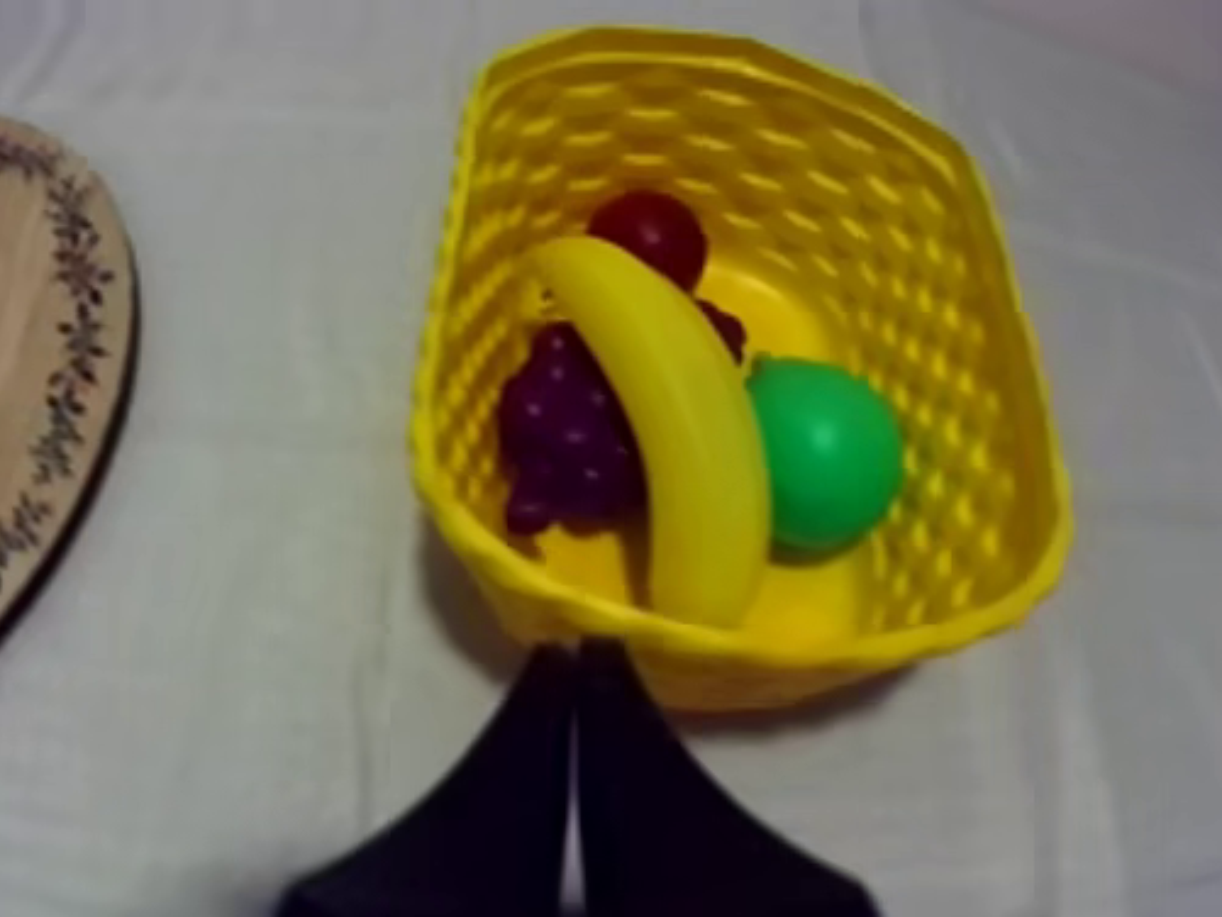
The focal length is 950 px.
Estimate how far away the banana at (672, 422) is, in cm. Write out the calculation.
Real size ≈ 12.0 cm
Edges: (610, 244), (740, 616)
Size in the image = √((740 − 610)² + (616 − 244)²) = 394 px
Distance from the camera = focal length × real size / size in the image = 950 × 12.0 / 394 = 28.9 cm
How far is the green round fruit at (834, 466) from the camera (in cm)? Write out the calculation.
Real size ≈ 6.0 cm
Edges: (816, 364), (848, 542)
Size in the image = √((848 − 816)² + (542 − 364)²) = 181 px
Distance from the camera = focal length × real size / size in the image = 950 × 6.0 / 181 = 31.5 cm
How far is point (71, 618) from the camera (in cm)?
27.3
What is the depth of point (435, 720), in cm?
28.2
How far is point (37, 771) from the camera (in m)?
0.247
